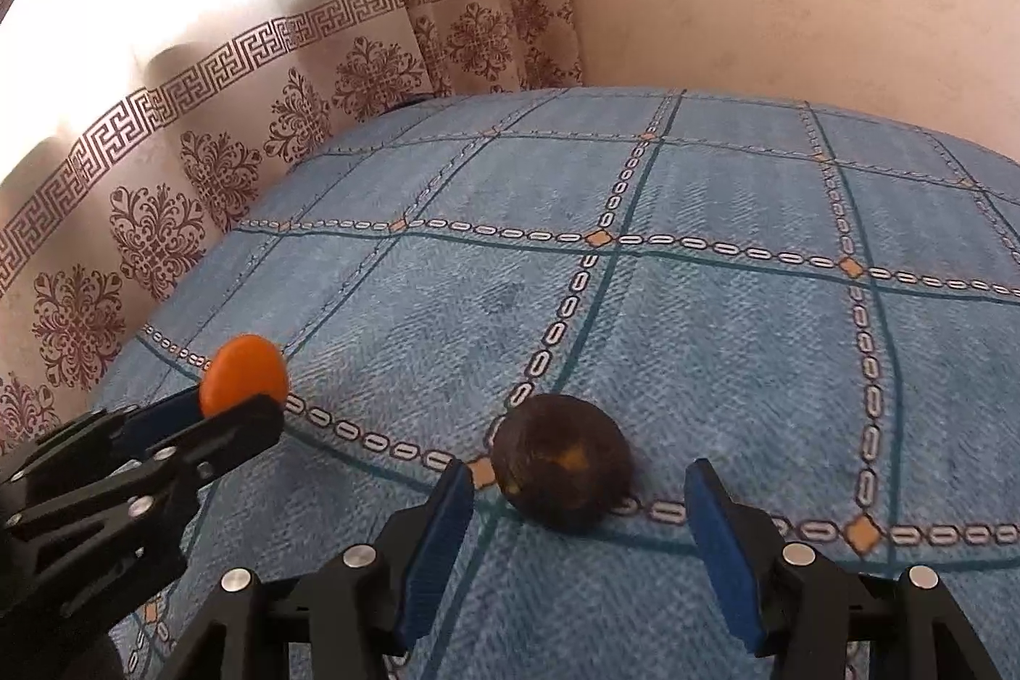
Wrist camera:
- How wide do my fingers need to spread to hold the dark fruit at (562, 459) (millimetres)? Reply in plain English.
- In reality, the dark fruit at (562, 459) is 40 mm wide.
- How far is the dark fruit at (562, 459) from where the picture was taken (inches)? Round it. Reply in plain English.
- Seen from the camera, the dark fruit at (562, 459) lies at a depth of 5 in.
